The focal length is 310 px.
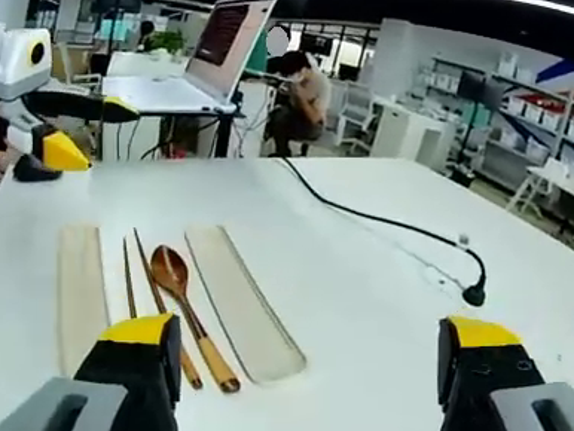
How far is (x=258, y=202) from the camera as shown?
52.0 cm

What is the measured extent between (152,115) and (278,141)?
1949 mm

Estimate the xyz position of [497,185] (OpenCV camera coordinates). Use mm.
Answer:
(3056, -371, 3822)

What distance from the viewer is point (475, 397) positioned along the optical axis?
0.198 ft

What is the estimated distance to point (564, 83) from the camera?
2.81m

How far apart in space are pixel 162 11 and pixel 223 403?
219.35 inches

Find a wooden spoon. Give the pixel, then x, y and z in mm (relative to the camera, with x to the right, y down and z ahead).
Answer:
[192, 315], at (-88, 95, 274)

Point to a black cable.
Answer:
(382, 222)

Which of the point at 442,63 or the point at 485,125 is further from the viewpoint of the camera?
the point at 442,63

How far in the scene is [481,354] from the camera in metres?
0.08

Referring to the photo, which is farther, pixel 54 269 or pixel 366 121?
pixel 366 121

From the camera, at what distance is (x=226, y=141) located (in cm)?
78.8

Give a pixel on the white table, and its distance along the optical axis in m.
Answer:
[329, 418], 0.212 m

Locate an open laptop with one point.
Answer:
(219,46)

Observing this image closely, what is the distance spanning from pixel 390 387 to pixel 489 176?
4692 millimetres

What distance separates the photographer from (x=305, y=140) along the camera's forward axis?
2.41 meters

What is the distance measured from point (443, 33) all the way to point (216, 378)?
563.1cm

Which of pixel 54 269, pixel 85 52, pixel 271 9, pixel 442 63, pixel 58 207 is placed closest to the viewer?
pixel 54 269

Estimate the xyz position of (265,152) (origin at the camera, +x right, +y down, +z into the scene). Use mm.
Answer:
(-169, -483, 2374)

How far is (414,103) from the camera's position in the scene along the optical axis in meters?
4.45

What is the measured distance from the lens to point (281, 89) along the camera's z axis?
217.8 cm
